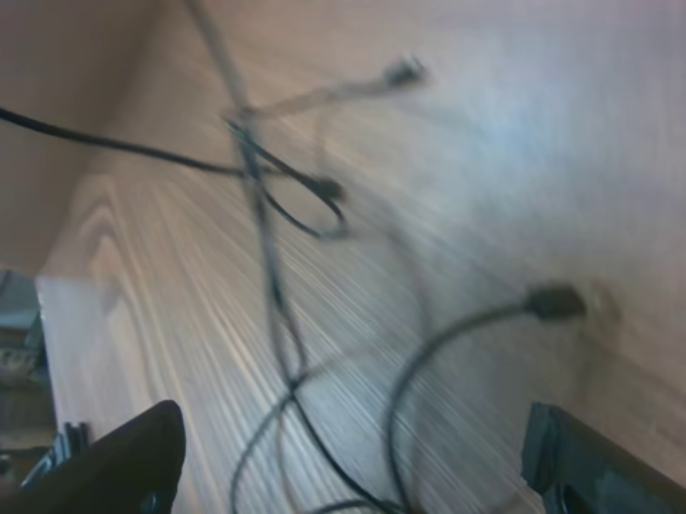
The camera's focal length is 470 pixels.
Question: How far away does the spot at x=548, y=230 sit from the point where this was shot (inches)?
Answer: 7 inches

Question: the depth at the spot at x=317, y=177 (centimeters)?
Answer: 31 centimeters

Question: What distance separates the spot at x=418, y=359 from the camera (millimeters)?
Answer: 217 millimeters

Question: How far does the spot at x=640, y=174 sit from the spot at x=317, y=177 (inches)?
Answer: 7 inches

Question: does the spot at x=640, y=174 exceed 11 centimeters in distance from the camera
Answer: yes

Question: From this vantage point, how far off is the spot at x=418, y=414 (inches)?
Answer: 8 inches

